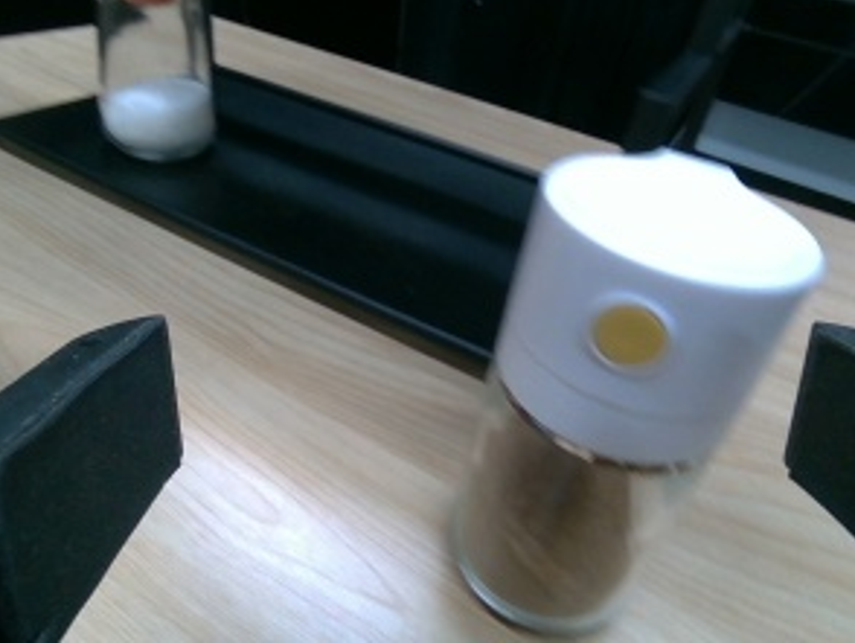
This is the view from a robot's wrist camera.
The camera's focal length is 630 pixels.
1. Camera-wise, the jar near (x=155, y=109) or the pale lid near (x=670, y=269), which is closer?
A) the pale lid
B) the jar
A
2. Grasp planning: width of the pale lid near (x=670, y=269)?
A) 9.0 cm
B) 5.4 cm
B
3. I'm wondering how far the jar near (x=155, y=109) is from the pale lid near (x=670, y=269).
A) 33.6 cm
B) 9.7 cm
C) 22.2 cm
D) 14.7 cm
A
